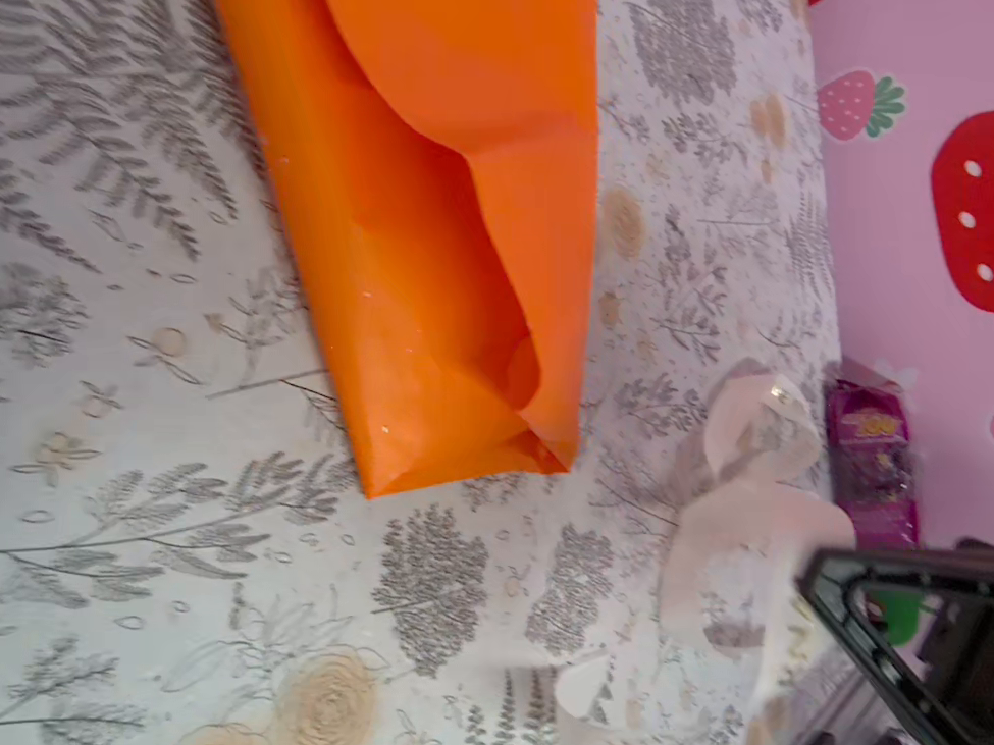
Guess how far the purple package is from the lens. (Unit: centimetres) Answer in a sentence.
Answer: The purple package appears at a camera distance of 61.0 cm.
